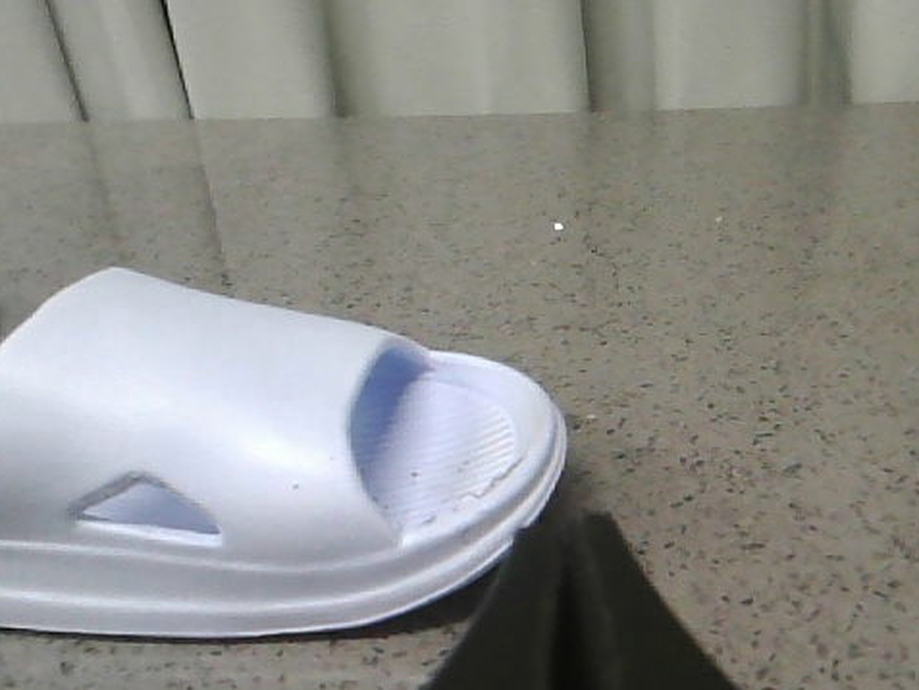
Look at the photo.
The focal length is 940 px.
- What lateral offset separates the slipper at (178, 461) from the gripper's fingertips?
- 81 mm left
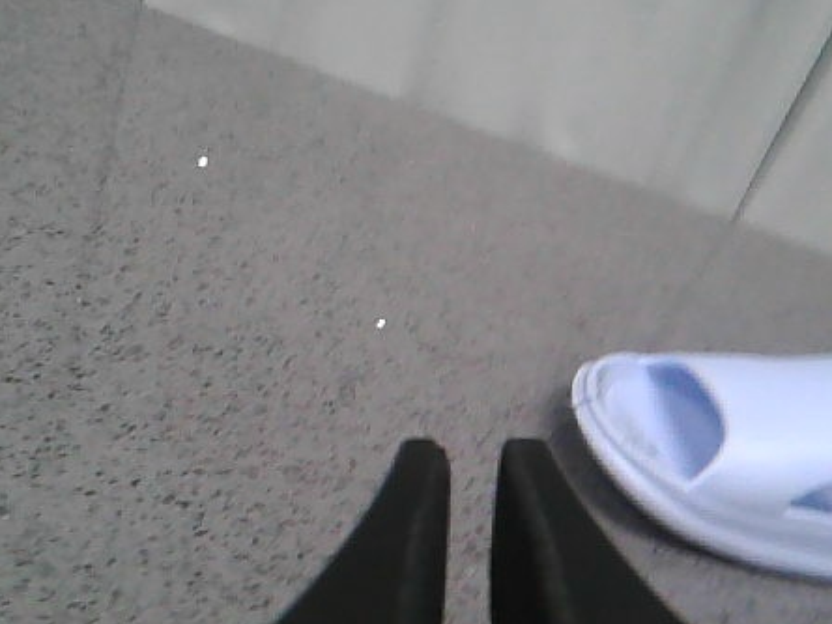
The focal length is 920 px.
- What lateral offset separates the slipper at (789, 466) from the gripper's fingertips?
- 109 mm right
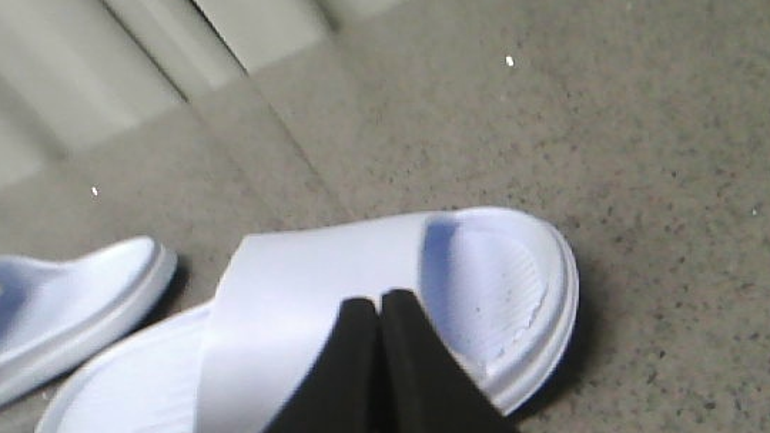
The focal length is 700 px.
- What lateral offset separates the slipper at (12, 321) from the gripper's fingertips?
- 211 mm left
